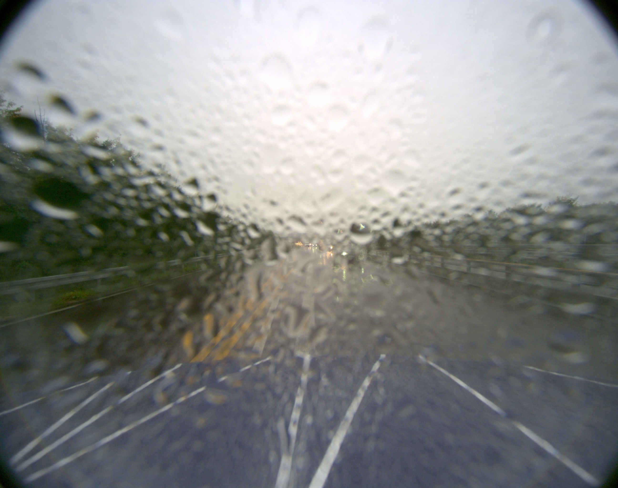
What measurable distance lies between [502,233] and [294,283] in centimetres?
5181

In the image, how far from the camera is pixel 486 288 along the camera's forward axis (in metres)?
6.53

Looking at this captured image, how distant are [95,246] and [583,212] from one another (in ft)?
181

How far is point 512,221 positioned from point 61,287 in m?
57.6

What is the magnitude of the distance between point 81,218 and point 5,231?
7.65ft

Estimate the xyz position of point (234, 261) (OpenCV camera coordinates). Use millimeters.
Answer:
(-8700, 1693, 24809)

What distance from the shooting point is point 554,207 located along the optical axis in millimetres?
34513

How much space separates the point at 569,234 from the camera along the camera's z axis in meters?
32.2

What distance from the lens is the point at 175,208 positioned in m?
19.3

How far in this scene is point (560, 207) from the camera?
33.9 metres

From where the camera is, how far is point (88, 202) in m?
11.1

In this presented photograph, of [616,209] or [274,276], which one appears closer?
[274,276]

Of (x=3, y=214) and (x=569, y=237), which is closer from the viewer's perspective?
(x=3, y=214)

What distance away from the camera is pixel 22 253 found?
822 cm

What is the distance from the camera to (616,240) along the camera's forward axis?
26.8m

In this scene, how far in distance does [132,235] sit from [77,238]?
3507mm

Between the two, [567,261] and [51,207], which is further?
[567,261]

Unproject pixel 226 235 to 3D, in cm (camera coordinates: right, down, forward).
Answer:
(-1302, -164, 3364)

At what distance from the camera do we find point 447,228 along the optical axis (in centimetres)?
6041

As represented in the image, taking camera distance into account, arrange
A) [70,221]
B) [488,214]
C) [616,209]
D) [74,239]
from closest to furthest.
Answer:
[74,239] < [70,221] < [616,209] < [488,214]

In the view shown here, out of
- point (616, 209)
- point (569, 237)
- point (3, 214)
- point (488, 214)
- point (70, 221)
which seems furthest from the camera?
point (488, 214)

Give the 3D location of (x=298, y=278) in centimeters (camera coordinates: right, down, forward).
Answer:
(-55, 153, 1038)

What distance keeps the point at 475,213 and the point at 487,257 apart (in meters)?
44.4
